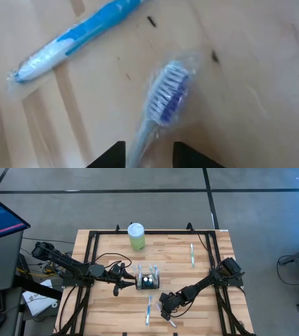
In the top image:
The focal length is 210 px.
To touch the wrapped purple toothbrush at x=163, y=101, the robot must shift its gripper 0.7 cm to the right, 2.4 cm up and 0.7 cm forward.
